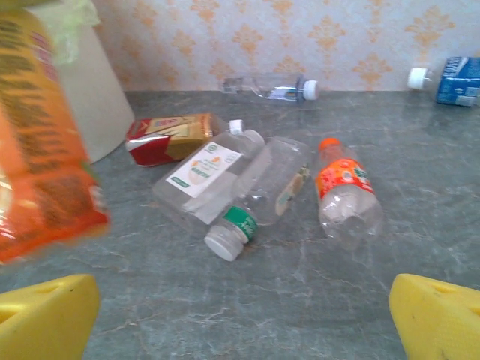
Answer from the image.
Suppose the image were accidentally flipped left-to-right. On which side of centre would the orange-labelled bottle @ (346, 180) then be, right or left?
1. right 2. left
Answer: 2
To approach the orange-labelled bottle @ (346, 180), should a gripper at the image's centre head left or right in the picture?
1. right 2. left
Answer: 1
